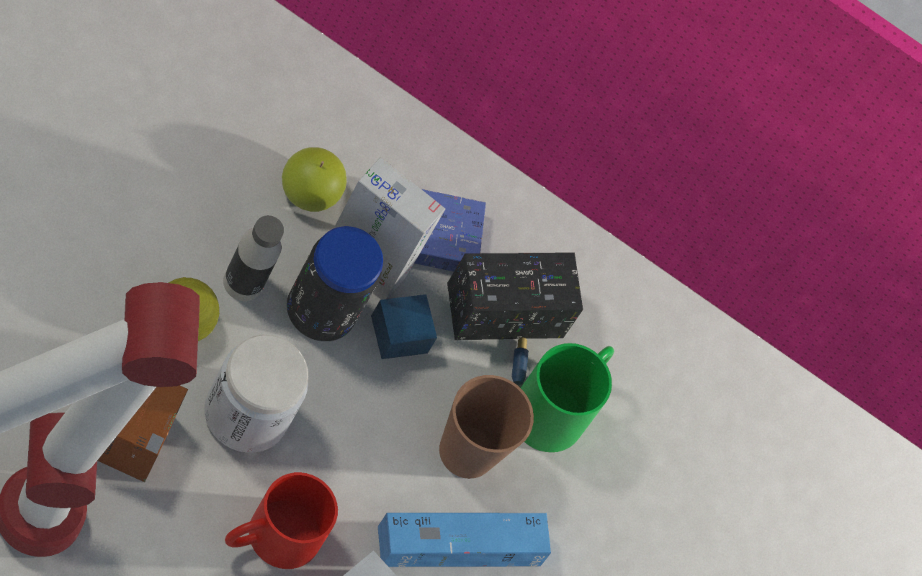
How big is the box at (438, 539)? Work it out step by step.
Physical size: about 17.4 cm
Endpoints: (379, 539), (549, 539)
Size in pixels = 549 - 379 = 170 px
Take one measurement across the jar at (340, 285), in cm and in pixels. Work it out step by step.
Physical size: about 7.4 cm
Endpoints: (302, 266), (367, 300)
Size in pixels = sqrt((367 - 302)^2 + (300 - 266)^2) = 73 px
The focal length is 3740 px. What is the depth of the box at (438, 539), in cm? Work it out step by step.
Distance from the camera = focal length * physical size / size in pixels = 3740 * 17.4 / 170 = 382.8 cm
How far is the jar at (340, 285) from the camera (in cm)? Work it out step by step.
Distance from the camera = focal length * physical size / size in pixels = 3740 * 7.4 / 73 = 379.1 cm
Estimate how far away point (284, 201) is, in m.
3.923
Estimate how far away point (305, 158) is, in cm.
388.3
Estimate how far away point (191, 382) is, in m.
3.812
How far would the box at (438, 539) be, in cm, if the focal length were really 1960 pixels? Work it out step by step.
Distance from the camera = focal length * physical size / size in pixels = 1960 * 17.4 / 170 = 200.6 cm
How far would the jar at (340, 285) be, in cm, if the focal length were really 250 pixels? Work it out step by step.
Distance from the camera = focal length * physical size / size in pixels = 250 * 7.4 / 73 = 25.3 cm
